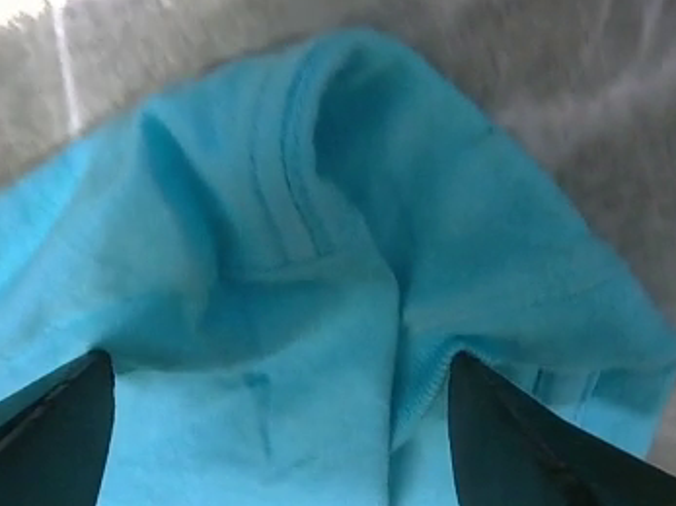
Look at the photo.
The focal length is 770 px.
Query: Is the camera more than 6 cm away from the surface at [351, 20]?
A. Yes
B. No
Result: A
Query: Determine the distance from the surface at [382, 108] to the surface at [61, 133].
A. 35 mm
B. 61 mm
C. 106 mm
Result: B
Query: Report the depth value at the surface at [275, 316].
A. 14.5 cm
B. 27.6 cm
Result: A
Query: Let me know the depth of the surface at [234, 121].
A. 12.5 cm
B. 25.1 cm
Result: A
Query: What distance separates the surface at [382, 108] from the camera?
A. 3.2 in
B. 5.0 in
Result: B
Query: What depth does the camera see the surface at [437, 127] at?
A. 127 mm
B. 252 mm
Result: A
